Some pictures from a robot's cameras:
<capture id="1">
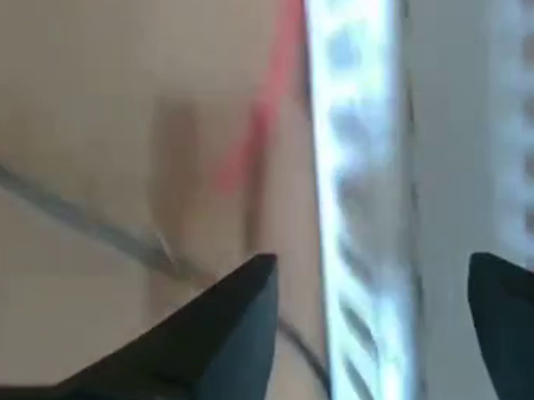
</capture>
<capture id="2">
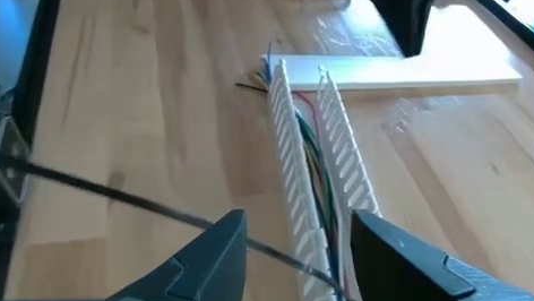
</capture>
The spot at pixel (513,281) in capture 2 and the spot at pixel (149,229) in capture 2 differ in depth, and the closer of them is the spot at pixel (149,229) in capture 2.
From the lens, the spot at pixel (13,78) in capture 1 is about twelve centimetres away.
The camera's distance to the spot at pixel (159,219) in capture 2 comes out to twenty-six centimetres.
